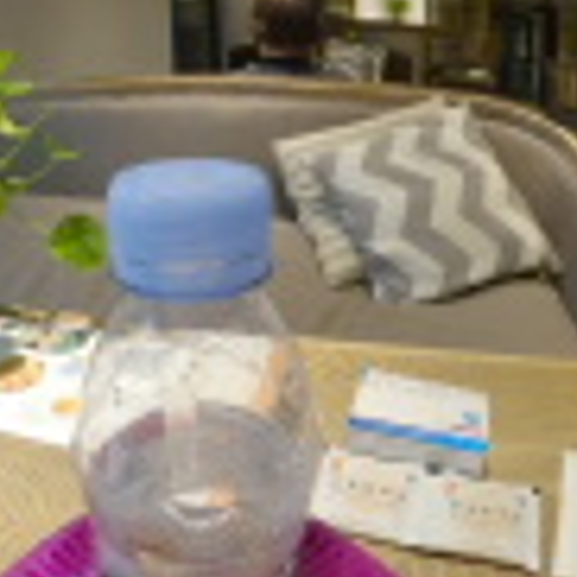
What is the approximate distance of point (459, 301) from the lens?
1010 millimetres

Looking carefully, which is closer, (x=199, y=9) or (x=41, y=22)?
(x=41, y=22)

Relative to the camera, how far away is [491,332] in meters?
0.924

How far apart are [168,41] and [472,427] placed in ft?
11.338

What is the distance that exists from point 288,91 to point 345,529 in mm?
1166

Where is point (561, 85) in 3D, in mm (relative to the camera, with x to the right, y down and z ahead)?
(3006, -2143, 5126)

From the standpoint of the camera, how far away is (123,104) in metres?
1.308

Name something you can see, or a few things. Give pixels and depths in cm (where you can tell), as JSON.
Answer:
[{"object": "papers", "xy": [427, 510], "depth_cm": 30.0}, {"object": "water bottle", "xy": [193, 440]}]

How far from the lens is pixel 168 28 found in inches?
126.44

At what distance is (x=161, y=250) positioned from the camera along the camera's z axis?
0.086 m

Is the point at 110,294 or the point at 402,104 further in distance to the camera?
the point at 402,104

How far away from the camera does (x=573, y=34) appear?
488.7cm

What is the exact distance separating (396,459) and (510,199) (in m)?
0.870

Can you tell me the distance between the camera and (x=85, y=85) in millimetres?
1345

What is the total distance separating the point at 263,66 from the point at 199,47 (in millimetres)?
2701

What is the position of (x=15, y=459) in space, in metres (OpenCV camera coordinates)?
(-0.174, 0.112, 0.317)

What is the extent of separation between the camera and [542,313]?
3.171 ft

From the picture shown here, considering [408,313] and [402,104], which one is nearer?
[408,313]
